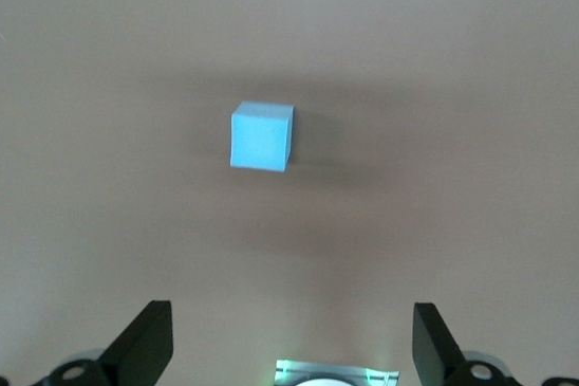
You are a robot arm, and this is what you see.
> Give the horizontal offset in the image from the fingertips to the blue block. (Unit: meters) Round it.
Roughly 0.05 metres left for the blue block.
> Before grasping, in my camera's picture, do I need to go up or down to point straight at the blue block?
Up, in the camera frame.
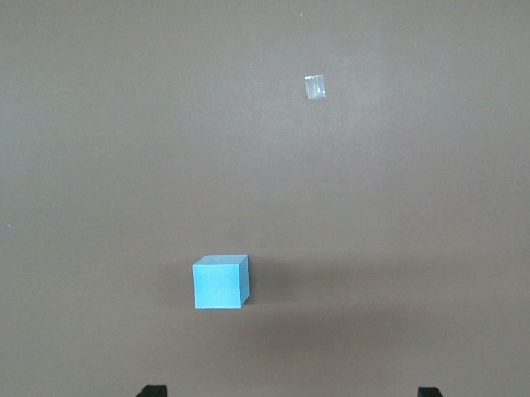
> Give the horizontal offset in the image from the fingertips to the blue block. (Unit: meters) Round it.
Roughly 0.12 metres left for the blue block.
